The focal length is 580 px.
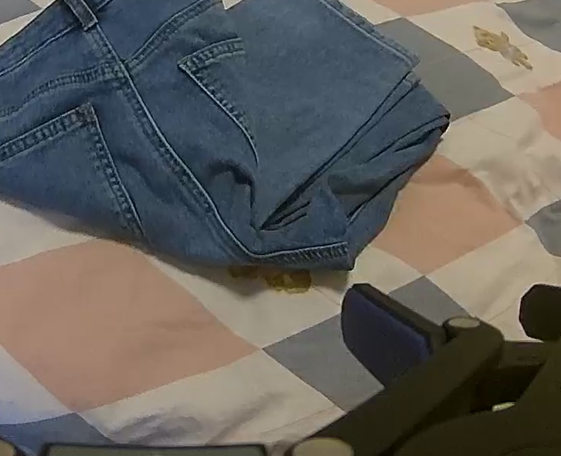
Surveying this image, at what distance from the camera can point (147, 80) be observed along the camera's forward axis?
40.5 centimetres

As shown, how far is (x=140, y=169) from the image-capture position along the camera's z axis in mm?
401

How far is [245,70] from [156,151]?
0.11m

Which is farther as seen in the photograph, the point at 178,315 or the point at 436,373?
the point at 178,315

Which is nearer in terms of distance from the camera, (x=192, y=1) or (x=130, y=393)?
(x=130, y=393)

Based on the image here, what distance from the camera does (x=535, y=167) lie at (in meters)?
0.51

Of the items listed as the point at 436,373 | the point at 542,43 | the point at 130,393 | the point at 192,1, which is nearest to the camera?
the point at 436,373

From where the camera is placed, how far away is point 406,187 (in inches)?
18.61

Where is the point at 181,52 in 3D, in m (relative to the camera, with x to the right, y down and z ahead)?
(-0.071, -0.131, 0.414)

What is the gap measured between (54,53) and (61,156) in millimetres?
86

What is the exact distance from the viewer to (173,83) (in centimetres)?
40.9

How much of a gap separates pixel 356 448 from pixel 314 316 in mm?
337

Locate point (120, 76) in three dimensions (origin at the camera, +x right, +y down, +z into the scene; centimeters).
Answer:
(-11.6, -11.0, 40.2)

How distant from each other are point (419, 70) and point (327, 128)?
13.1 cm

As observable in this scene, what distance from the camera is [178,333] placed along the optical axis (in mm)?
381

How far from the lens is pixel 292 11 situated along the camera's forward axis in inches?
19.88

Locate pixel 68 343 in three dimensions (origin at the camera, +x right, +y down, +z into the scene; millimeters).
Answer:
(-136, 79, 360)

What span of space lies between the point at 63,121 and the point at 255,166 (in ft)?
0.47

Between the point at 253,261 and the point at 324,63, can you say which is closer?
the point at 253,261

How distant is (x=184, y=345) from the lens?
37.8 centimetres

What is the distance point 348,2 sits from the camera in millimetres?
543

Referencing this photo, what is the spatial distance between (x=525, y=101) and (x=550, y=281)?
183 mm

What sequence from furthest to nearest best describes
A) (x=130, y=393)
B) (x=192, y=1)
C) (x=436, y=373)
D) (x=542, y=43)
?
(x=542, y=43) > (x=192, y=1) > (x=130, y=393) > (x=436, y=373)
